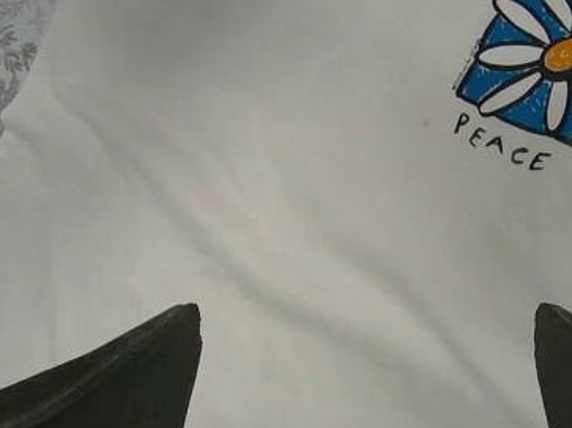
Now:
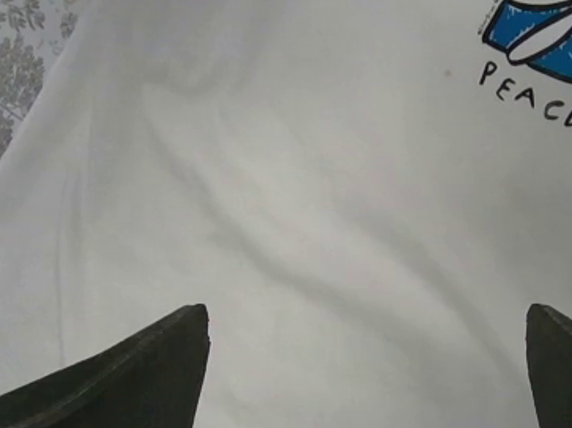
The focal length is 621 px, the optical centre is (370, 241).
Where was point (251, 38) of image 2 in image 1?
[245, 87]
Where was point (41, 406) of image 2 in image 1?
on the gripper
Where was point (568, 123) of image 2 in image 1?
[532, 167]
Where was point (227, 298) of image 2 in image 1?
[216, 322]
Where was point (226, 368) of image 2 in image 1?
[215, 392]
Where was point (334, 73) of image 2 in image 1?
[323, 119]
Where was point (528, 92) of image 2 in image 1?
[497, 139]
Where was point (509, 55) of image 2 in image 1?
[480, 108]
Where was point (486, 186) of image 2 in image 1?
[460, 221]
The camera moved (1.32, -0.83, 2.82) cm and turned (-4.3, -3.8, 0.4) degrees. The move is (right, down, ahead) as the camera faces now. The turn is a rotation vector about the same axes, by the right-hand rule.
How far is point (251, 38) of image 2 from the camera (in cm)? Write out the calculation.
Match in image 1: (245, 87)
Lens distortion: small
Without the rotation = (245, 87) rotated by (4.3, 3.8, -0.4) degrees = (284, 39)
Parallax in x = 284 − 251 = 33 px
Pixels from centre = 284 − 370 = -86 px
Depth = (focal length × move right − pixels from centre × move ahead) / parallax = (621 × 1.32 − (-86) × 2.82) / 33 = (819.72 − (-242.52)) / 33 = 1062.24 / 33 = 32.2 cm
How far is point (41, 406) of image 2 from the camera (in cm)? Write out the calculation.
Match in image 1: it moves with the camera, so can't triangulate
Estimated depth ≈ 8.5 cm
